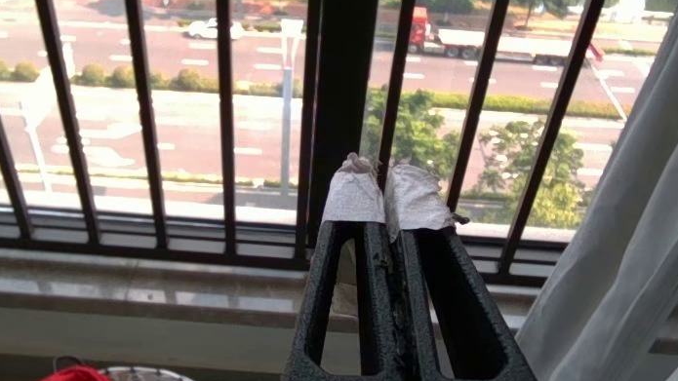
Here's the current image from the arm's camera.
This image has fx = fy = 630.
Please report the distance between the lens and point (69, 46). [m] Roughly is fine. 0.97
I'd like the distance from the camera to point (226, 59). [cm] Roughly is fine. 95
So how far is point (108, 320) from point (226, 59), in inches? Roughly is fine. 23
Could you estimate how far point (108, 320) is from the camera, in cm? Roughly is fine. 121
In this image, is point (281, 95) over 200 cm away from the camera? nope
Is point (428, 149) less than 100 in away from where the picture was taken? yep
